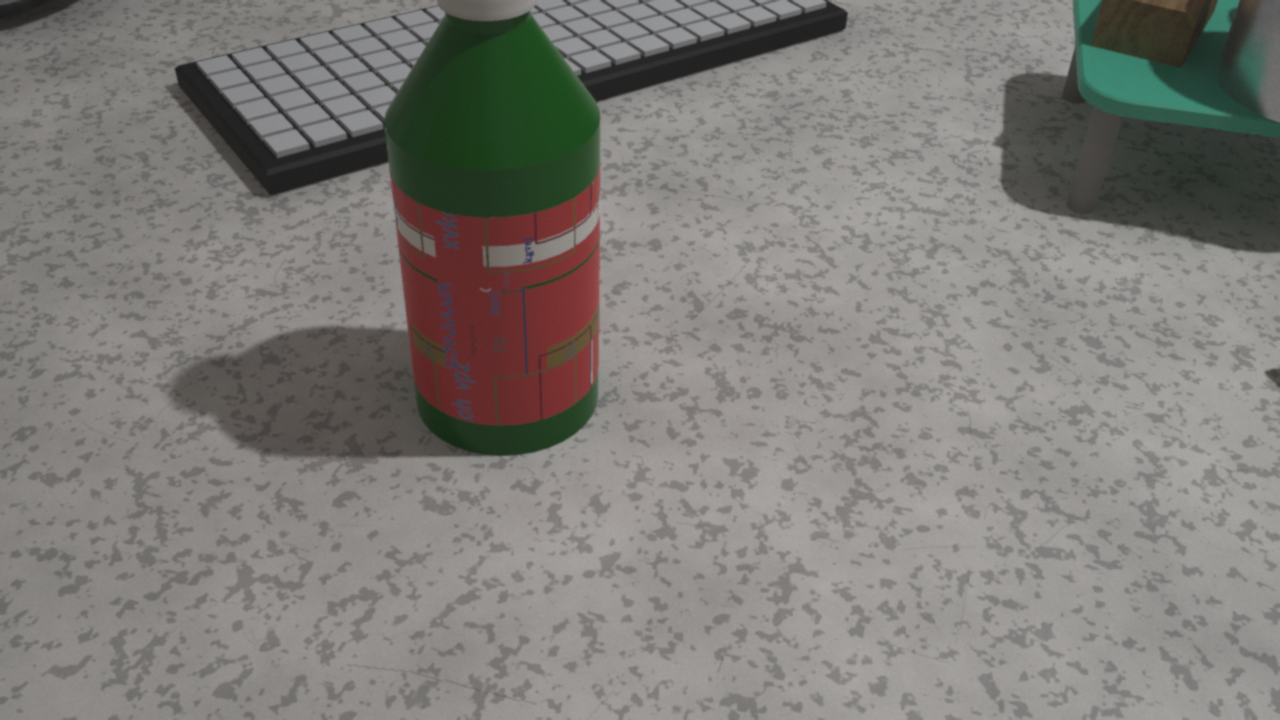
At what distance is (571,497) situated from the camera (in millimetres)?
432

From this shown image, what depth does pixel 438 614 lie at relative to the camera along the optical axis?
1.282 ft

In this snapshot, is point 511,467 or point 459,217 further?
point 511,467

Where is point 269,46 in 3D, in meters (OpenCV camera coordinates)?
(-0.199, -0.168, 0.665)

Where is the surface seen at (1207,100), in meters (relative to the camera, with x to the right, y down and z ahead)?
(0.249, -0.114, 0.543)

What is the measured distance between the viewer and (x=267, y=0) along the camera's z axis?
2.470ft

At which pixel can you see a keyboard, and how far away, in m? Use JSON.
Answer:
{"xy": [358, 70], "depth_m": 0.646}

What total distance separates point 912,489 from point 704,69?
0.332m

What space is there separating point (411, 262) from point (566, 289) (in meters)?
0.052

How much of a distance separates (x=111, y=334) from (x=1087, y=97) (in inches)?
16.94

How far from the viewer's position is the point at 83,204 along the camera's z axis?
1.870 feet

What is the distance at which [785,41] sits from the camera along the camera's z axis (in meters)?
0.716

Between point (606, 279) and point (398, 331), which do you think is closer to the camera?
point (398, 331)

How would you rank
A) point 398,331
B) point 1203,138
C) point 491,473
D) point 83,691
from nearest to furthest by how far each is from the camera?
point 83,691, point 491,473, point 398,331, point 1203,138

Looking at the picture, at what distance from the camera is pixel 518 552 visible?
41.2 cm

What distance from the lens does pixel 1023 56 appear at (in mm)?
720

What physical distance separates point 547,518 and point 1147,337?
26.6 centimetres

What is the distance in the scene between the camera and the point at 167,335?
0.497 metres
